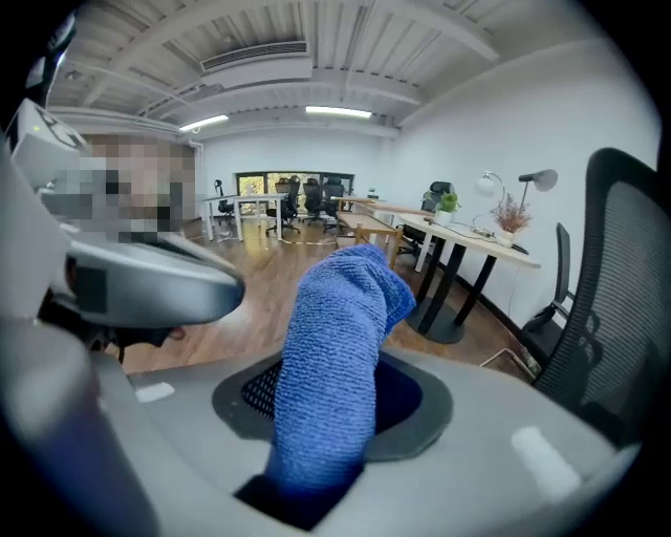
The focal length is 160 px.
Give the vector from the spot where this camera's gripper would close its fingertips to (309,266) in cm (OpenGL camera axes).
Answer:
(-25.2, 2.2, -174.8)

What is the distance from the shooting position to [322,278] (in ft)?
0.273

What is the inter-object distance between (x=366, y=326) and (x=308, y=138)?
4.653m

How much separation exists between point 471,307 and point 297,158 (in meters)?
4.549

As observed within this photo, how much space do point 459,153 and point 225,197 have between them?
3.984 m

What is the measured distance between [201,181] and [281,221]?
11.074 ft

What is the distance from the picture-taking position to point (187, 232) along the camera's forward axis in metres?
2.962

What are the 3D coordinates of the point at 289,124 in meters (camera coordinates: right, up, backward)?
(-0.978, 3.288, -2.922)

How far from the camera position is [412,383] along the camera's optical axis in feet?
0.184

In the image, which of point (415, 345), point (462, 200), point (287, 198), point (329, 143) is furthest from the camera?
point (329, 143)

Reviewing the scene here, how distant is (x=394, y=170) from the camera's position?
125.83 inches

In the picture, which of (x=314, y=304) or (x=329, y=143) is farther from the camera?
(x=329, y=143)

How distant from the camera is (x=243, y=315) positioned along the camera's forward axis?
1080mm

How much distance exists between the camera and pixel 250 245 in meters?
2.358

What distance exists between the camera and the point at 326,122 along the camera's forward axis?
9.538ft

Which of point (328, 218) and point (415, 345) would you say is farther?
point (328, 218)

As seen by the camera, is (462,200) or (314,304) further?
(462,200)

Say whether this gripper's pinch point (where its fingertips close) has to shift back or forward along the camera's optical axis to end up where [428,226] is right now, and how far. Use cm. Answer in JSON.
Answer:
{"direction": "forward", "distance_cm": 62.6}

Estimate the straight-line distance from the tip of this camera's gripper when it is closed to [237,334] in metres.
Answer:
1.112

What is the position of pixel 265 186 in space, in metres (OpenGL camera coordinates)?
(-1.879, 2.234, -4.054)

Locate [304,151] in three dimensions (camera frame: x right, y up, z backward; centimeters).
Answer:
(-69.8, 291.6, -354.7)

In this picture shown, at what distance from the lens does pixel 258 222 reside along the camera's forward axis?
11.560ft

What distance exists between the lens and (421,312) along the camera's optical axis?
1189 millimetres

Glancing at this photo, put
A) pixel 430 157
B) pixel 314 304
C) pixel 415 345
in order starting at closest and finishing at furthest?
pixel 314 304
pixel 415 345
pixel 430 157

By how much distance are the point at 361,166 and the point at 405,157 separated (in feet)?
4.378

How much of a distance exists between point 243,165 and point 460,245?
4.965m

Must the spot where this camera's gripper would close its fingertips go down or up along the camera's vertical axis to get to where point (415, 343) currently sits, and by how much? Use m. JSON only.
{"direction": "down", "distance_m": 0.483}
